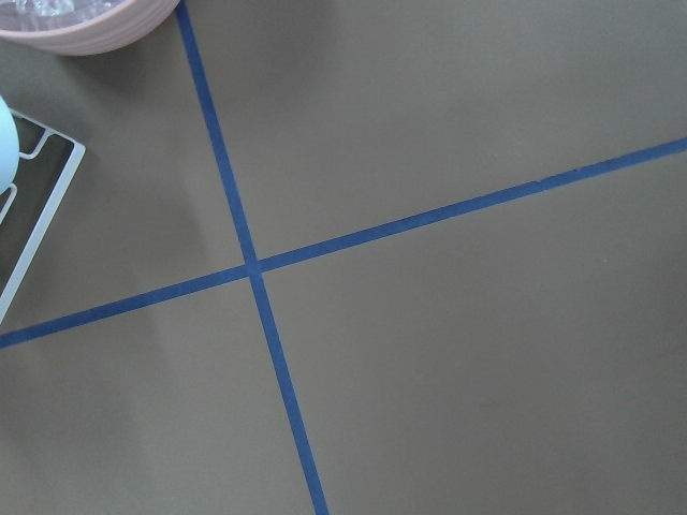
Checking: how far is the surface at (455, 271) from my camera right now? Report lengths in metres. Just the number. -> 0.389
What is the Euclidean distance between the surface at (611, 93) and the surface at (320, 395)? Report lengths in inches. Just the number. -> 13.0
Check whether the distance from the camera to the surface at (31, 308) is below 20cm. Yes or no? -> no
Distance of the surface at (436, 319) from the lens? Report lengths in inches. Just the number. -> 15.3
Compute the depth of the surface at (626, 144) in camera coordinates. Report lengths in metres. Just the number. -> 0.396
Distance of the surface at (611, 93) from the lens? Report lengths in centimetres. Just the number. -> 39.7
